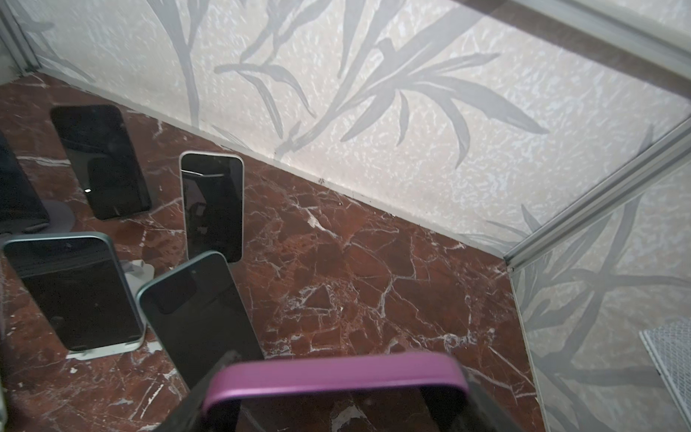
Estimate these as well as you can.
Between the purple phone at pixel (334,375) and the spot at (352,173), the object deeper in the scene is the spot at (352,173).
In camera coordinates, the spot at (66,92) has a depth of 50.9 centimetres.
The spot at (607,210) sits 47.0 centimetres from the camera.
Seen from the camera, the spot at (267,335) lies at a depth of 34.9 centimetres.
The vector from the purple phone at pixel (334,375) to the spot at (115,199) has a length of 45.1 centimetres.
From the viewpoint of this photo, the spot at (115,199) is 35.5 centimetres away.
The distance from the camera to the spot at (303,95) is 48.8 centimetres.
